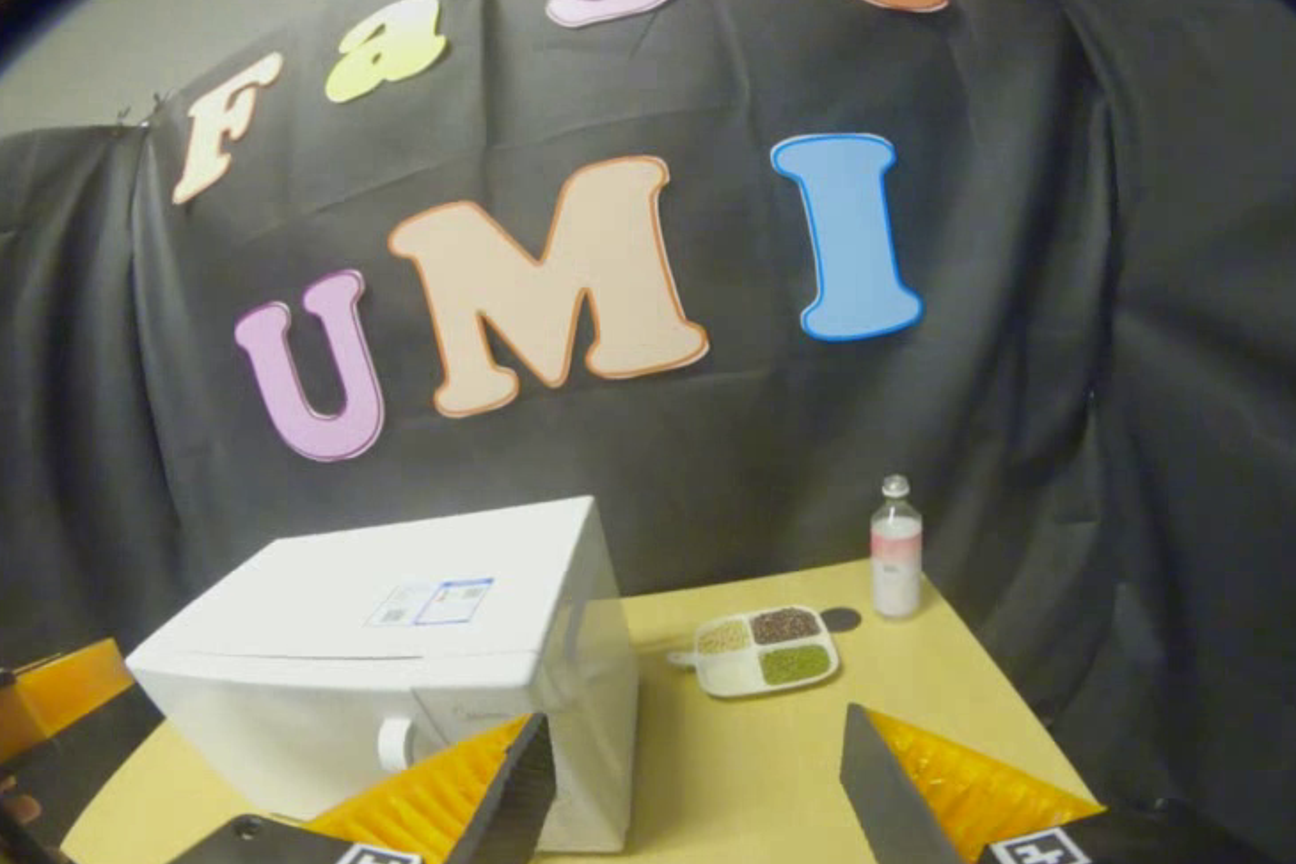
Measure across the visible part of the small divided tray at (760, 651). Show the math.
Actual size ≈ 17.8 cm
Opposite edges: (681, 665), (832, 640)
Size in the image = √((832 - 681)² + (665 - 640)²) = 153 px
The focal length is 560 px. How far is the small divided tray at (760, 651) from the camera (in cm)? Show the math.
Distance from the camera = focal length × actual size / size in the image = 560 × 17.8 / 153 = 65.2 cm
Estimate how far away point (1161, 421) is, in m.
0.55
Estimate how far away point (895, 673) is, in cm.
54.3
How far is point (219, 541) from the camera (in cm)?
80.0
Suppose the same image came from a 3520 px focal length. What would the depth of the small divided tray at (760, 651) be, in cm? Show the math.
Distance from the camera = focal length × actual size / size in the image = 3520 × 17.8 / 153 = 409.5 cm
